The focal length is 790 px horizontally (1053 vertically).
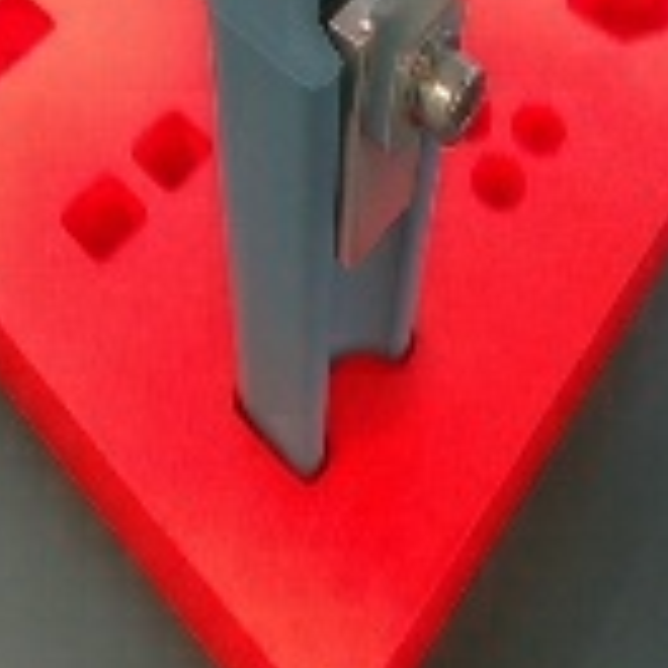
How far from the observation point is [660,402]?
0.24 meters

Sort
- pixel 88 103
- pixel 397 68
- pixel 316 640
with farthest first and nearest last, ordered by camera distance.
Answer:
1. pixel 88 103
2. pixel 316 640
3. pixel 397 68

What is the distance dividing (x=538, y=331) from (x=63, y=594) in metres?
0.14

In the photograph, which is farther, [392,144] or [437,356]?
[437,356]

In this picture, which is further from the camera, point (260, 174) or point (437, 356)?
point (437, 356)

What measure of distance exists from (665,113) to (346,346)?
0.364 feet

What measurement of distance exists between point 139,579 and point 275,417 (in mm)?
68

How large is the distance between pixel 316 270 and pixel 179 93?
0.10 m

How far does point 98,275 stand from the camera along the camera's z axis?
0.20 meters

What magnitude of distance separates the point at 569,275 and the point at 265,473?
3.36 inches

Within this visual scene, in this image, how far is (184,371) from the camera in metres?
0.18

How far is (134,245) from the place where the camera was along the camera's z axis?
0.658 ft

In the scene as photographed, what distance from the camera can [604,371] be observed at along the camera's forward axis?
248 mm

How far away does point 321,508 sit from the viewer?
0.17 m

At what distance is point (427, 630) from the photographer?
0.606ft

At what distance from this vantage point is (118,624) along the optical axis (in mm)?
206

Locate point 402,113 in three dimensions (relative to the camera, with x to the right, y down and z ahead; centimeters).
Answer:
(1.0, -2.6, 12.4)

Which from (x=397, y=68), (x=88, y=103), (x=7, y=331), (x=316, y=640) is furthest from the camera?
(x=88, y=103)

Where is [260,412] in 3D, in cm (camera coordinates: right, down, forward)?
(-1.6, 1.3, 17.4)

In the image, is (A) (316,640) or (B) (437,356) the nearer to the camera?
(A) (316,640)

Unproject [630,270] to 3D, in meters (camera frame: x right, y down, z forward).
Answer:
(0.074, -0.012, 0.203)

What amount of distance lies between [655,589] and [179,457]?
0.432ft

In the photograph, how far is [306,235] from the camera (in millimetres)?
137
